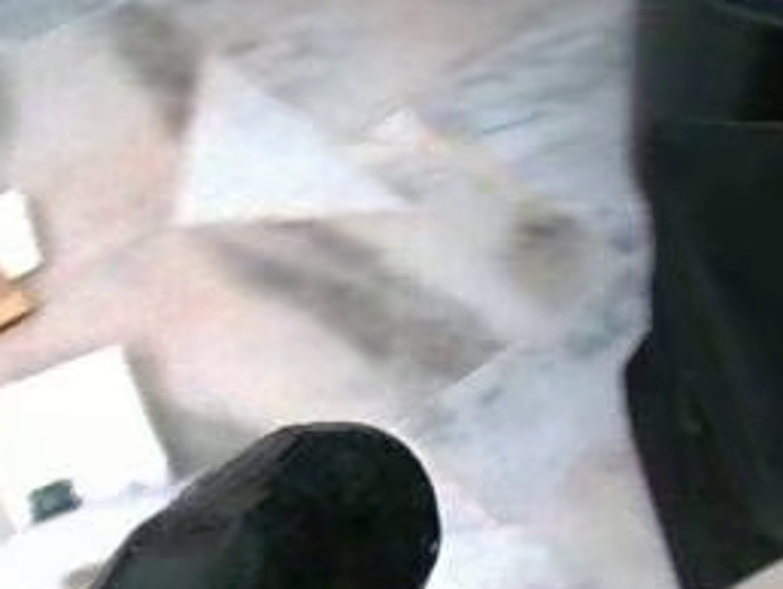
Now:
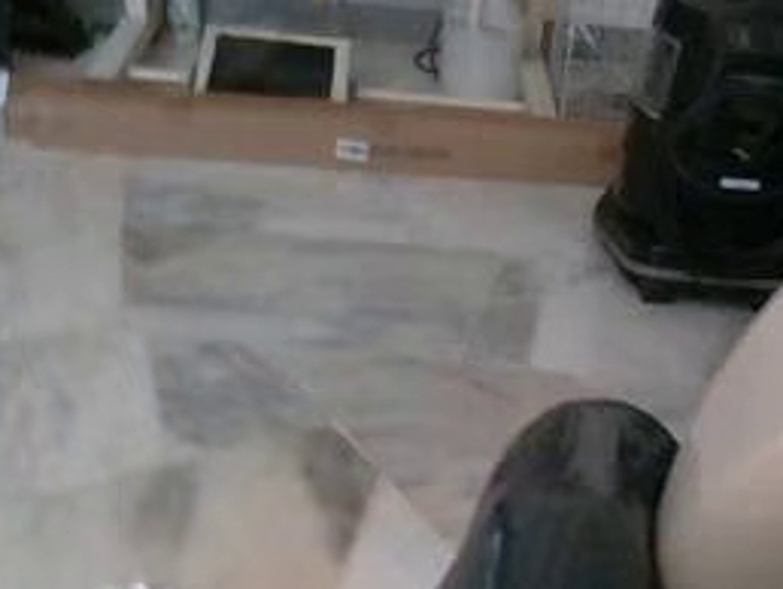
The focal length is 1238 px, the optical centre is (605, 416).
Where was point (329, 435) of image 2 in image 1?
[141, 9]
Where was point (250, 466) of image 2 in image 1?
[63, 54]
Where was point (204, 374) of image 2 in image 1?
out of view
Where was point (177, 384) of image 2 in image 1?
out of view
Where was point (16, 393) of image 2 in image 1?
out of view
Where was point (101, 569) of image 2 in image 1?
out of view
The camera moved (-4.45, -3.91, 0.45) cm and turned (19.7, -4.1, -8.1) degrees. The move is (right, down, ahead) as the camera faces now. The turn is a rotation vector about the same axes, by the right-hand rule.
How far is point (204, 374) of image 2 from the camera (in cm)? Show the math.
Match in image 1: out of view, so can't triangulate
Depth ≈ 141.6 cm
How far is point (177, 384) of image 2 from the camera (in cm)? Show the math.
Match in image 1: out of view, so can't triangulate
Depth ≈ 139.7 cm
